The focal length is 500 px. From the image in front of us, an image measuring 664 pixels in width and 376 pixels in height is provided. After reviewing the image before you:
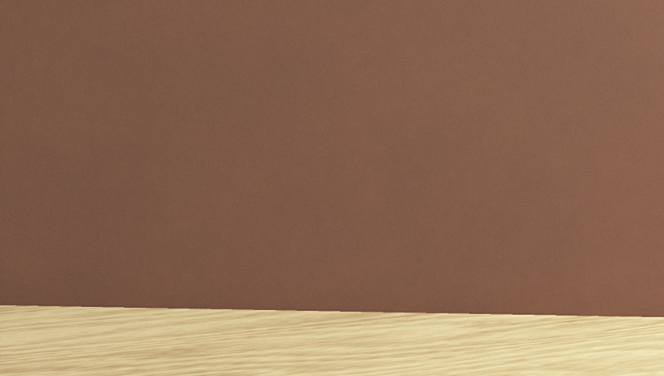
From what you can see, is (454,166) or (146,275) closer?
(454,166)

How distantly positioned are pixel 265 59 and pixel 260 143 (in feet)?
0.141

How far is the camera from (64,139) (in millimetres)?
240

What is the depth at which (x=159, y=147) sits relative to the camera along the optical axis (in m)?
0.243

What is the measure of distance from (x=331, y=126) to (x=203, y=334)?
15.2 centimetres

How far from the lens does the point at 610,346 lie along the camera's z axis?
0.296 metres

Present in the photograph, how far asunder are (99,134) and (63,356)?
13.6cm

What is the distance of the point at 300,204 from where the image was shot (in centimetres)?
26.3

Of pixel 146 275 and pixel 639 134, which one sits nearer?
pixel 639 134

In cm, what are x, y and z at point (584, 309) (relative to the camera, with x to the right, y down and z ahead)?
(15.6, 7.5, 31.0)

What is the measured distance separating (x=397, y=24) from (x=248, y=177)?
0.340 ft

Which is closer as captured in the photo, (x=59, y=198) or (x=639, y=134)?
(x=639, y=134)

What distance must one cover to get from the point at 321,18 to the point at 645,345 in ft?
0.872

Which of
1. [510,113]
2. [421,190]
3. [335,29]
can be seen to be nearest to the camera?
[335,29]

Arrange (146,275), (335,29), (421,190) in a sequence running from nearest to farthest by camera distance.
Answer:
1. (335,29)
2. (421,190)
3. (146,275)

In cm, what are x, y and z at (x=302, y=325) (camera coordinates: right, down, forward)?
(-1.8, 8.3, 30.5)

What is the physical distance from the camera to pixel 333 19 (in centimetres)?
20.5

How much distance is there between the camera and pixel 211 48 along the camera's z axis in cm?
21.3

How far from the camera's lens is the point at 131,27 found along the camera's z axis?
0.208 m

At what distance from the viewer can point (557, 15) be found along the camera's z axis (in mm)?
203

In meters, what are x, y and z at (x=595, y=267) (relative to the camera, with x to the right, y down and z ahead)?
(0.151, 0.046, 0.288)

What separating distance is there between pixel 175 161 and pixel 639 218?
0.243m

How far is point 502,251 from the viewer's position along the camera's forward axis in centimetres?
28.2
